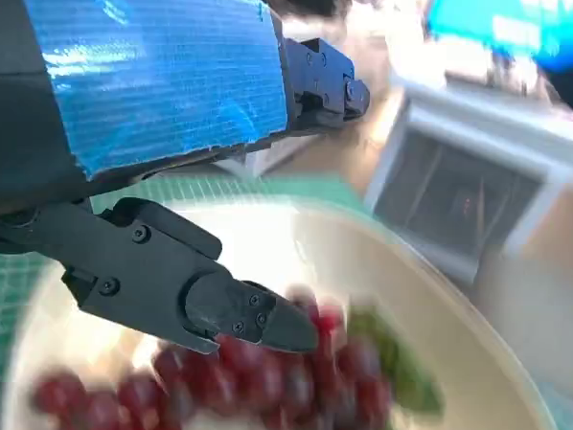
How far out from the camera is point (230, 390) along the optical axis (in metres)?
0.17

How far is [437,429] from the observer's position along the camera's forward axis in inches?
8.80

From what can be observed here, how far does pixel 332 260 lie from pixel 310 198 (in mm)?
161

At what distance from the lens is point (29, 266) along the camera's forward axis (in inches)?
10.40

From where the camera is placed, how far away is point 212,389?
164mm

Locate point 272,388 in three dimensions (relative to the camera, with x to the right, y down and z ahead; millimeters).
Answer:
(-6, 79, 171)

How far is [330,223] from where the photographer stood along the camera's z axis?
314mm

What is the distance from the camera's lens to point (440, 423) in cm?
22.7

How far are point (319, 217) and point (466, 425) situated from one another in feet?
0.57

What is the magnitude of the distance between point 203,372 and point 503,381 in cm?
18.0

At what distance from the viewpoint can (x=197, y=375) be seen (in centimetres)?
16.7

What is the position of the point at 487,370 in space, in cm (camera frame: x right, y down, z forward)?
(12.6, 9.8, 23.2)

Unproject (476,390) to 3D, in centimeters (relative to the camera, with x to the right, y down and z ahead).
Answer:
(11.8, 10.9, 23.0)

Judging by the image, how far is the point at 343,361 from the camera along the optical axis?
0.19 meters

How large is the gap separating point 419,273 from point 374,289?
0.04 meters

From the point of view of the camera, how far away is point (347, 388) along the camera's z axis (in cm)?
18.5
